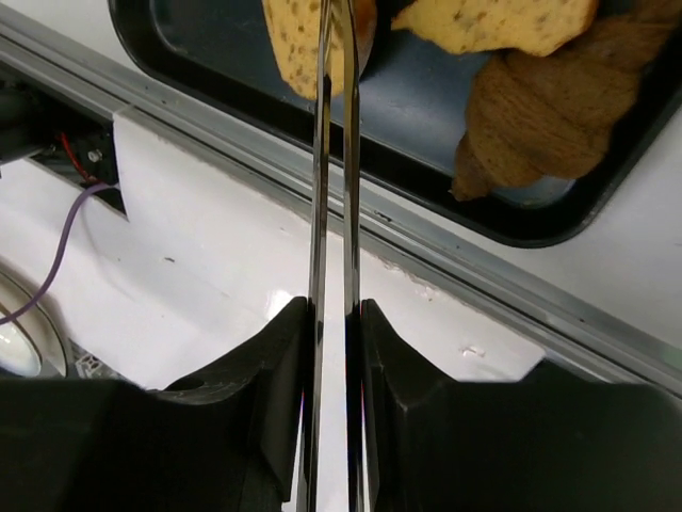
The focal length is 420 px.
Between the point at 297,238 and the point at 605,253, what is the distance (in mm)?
219

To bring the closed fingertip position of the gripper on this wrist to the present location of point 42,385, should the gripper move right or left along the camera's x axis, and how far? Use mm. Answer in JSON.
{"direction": "left", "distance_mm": 19}

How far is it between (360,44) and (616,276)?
20.1 cm

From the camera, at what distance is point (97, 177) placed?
0.428 metres

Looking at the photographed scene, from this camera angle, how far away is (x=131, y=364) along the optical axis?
66.5 cm

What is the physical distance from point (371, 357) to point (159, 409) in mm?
57

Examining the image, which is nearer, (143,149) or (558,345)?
(558,345)

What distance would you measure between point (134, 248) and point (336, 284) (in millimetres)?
270

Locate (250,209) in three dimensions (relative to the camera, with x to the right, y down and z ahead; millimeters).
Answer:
(-84, -37, 354)

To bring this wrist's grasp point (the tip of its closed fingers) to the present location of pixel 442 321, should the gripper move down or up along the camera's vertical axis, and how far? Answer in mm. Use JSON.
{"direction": "down", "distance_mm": 33}

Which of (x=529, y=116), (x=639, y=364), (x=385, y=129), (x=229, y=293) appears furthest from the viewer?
(x=229, y=293)

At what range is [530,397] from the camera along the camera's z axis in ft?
0.109

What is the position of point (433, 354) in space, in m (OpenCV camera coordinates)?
(0.067, 0.083, 0.341)

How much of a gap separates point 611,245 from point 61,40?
459mm

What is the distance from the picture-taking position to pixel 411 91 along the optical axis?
247 mm

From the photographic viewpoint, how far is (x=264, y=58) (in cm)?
27.9

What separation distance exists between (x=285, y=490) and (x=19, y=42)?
1.591ft

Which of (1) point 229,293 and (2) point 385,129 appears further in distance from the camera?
(1) point 229,293

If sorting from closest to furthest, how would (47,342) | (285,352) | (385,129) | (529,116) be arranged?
1. (285,352)
2. (529,116)
3. (385,129)
4. (47,342)

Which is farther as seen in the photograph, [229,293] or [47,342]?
[47,342]

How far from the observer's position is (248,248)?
38.2 cm

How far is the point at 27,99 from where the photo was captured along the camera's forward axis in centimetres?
39.4

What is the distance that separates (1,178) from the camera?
0.536m

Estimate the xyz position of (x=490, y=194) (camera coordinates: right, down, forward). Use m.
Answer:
(0.086, -0.036, 0.258)

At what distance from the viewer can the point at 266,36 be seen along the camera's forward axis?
270 mm

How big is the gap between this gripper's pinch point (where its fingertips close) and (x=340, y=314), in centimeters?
22.1

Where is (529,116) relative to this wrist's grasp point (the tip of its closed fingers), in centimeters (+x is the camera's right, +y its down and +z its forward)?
(8.3, -7.8, 3.0)
